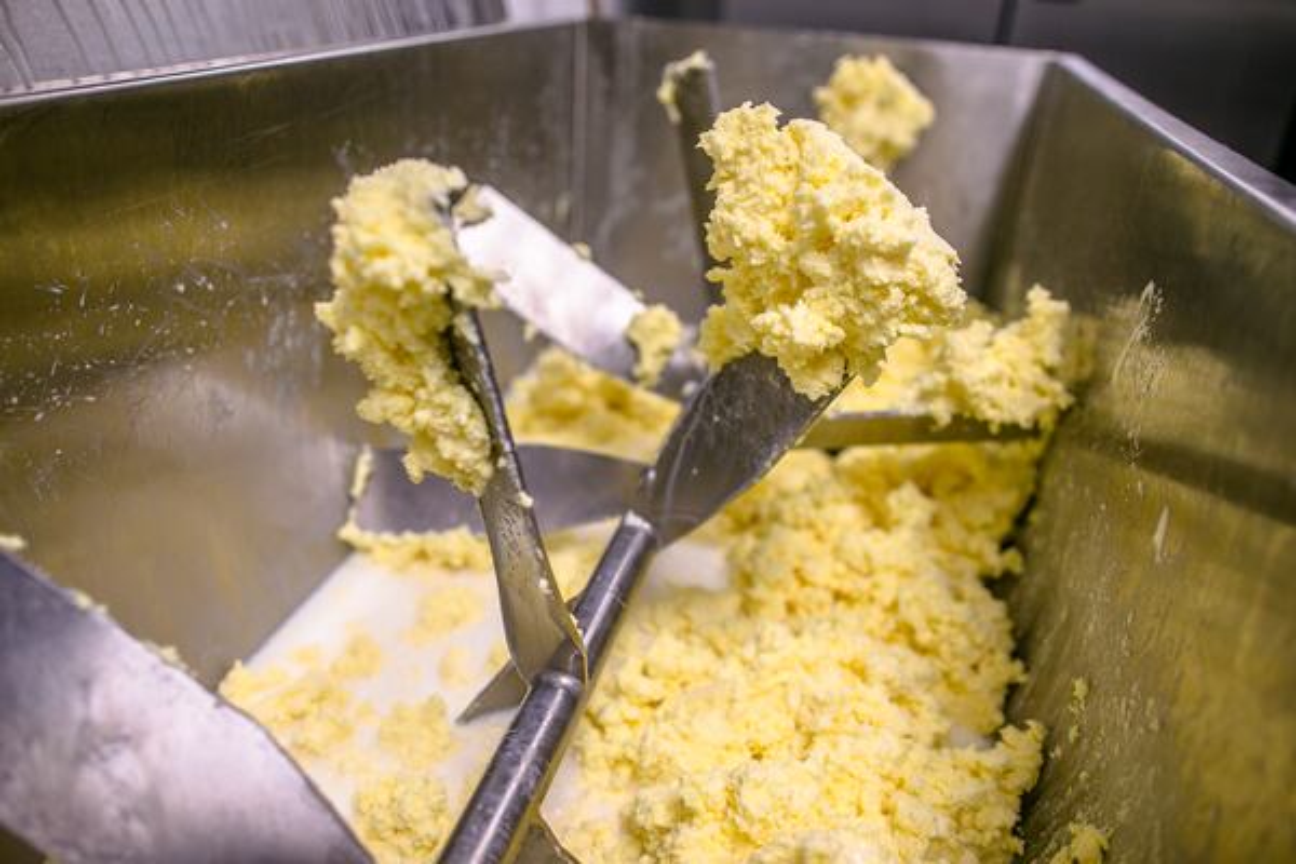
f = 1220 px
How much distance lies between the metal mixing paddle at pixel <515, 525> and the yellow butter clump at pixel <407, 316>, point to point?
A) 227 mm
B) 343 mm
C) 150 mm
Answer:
C
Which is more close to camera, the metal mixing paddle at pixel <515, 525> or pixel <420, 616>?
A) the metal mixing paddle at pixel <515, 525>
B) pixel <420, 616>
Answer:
A
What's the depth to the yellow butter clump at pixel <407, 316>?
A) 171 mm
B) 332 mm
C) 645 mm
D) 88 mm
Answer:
C
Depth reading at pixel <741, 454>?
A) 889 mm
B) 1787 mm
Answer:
A
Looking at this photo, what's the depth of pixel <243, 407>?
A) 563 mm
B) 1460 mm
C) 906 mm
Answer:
C
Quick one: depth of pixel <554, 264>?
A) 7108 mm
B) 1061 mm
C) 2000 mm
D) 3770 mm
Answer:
B
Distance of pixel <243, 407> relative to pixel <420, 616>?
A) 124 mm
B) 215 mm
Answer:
B
